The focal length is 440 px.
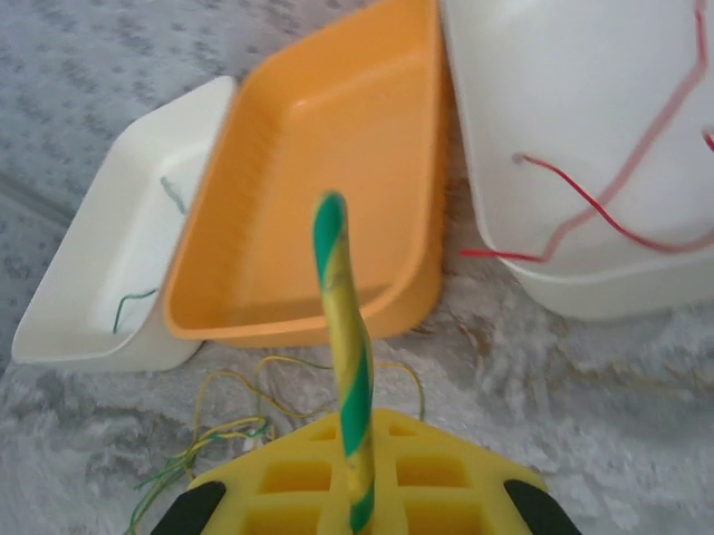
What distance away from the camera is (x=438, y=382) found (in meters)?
0.294

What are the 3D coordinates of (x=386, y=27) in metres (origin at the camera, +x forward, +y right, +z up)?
(0.447, 0.029, 0.249)

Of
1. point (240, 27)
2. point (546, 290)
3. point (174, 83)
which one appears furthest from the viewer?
point (174, 83)

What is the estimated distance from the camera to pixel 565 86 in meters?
0.349

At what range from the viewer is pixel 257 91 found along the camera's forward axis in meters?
0.510

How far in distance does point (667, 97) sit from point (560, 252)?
13.7 centimetres

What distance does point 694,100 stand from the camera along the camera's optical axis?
0.289m

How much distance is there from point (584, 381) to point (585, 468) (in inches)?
1.84

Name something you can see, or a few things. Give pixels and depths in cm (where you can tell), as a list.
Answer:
- blurred striped cable [344, 336]
- white tray [580, 112]: 33.0 cm

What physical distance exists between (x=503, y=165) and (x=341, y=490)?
31.8 cm

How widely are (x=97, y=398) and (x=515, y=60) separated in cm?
56.1

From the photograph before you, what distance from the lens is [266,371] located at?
0.378m

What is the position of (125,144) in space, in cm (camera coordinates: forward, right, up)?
(63.2, -34.0, 18.1)

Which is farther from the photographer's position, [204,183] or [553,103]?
[204,183]

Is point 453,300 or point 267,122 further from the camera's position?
point 267,122

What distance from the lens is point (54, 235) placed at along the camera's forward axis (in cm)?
81.5

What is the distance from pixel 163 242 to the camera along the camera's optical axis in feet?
1.866

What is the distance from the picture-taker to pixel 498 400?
0.882 feet
